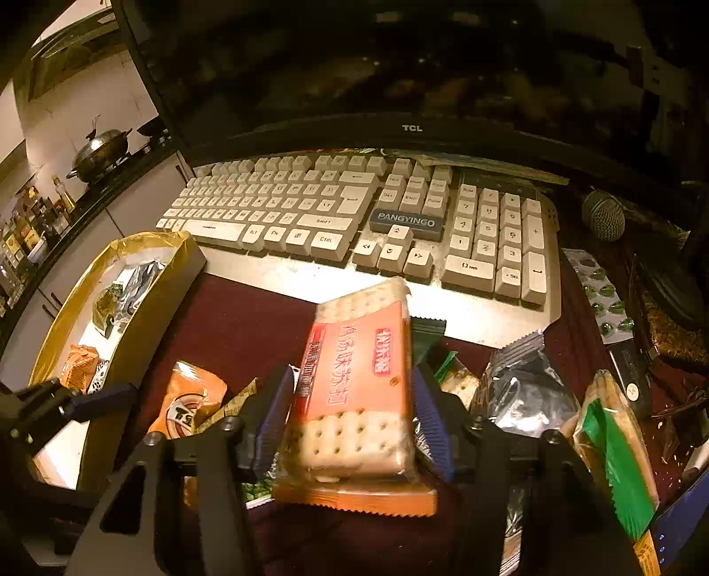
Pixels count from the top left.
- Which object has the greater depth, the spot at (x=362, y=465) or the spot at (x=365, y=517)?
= spot at (x=365, y=517)
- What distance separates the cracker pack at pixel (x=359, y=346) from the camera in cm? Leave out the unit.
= 12.2
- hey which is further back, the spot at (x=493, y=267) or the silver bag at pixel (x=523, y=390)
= spot at (x=493, y=267)
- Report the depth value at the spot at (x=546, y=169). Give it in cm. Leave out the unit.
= 19.3
